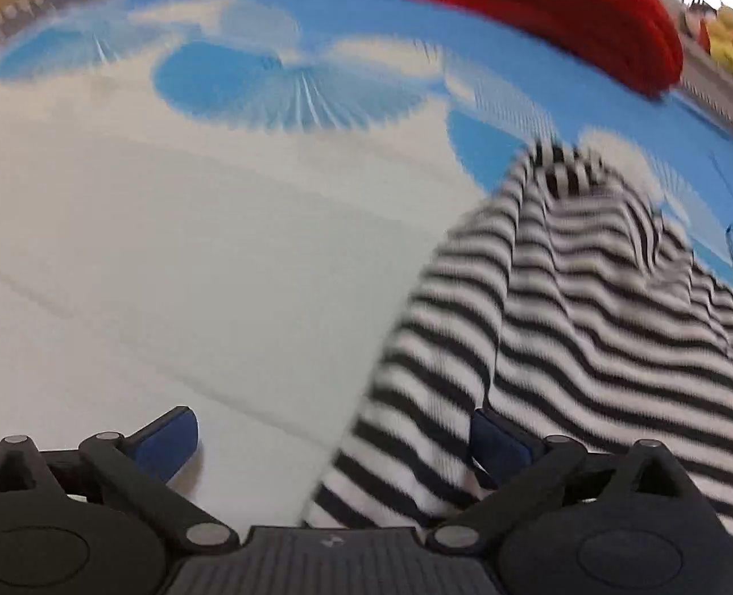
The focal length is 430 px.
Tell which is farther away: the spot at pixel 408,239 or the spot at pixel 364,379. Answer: spot at pixel 408,239
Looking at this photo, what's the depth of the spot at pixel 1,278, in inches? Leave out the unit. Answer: 7.7
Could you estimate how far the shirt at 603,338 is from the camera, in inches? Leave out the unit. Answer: 7.5
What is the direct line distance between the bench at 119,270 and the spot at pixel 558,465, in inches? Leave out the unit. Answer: 9.3
